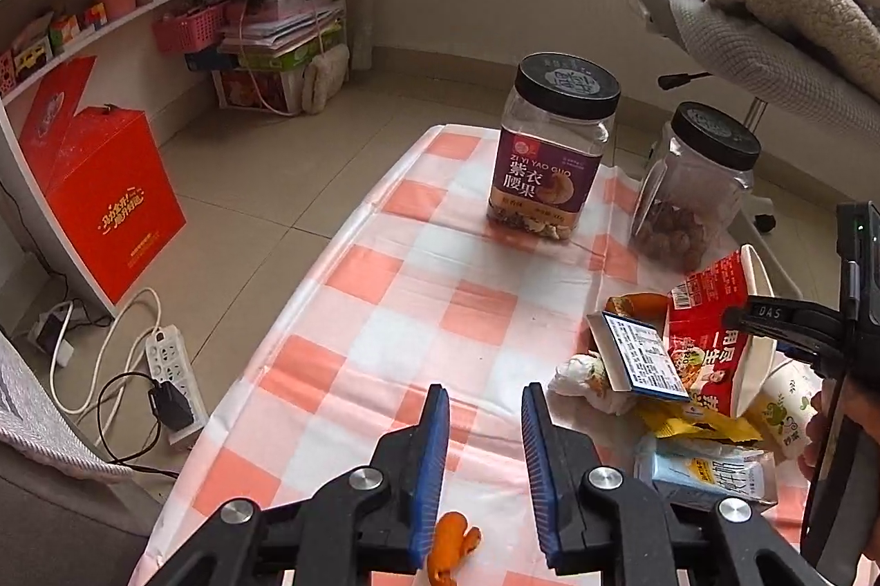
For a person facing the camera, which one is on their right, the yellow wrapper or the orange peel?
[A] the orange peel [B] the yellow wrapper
A
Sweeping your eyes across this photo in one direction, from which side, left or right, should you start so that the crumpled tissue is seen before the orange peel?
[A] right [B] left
A
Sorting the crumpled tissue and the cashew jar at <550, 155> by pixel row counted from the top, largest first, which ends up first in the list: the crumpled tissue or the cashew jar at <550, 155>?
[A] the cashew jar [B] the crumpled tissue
B
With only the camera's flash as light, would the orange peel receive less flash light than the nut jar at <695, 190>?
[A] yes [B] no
B
